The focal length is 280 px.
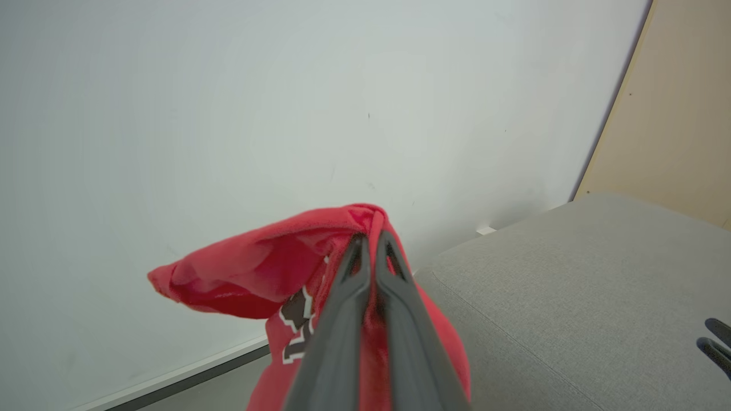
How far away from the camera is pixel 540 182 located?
50.00 inches

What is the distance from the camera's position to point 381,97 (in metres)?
0.628

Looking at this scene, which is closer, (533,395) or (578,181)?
(533,395)

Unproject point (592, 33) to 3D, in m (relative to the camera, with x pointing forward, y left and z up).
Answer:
(1.011, -0.858, 0.693)

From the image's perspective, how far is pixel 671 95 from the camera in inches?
43.73

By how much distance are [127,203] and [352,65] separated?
0.472 m

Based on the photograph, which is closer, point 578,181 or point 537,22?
point 537,22

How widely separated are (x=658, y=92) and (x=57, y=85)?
6.233ft

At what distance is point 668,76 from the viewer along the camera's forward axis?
1.107 m

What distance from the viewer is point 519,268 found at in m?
0.569

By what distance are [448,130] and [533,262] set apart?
16.39 inches

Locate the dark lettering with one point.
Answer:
(296, 320)

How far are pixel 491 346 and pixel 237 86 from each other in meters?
0.614

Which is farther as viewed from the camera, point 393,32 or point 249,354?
point 249,354

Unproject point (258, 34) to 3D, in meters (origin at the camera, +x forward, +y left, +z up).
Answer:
(0.450, 0.176, 0.299)

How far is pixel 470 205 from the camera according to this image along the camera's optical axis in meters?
1.019

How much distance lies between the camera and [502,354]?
0.454m

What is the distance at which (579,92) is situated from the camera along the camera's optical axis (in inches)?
44.76
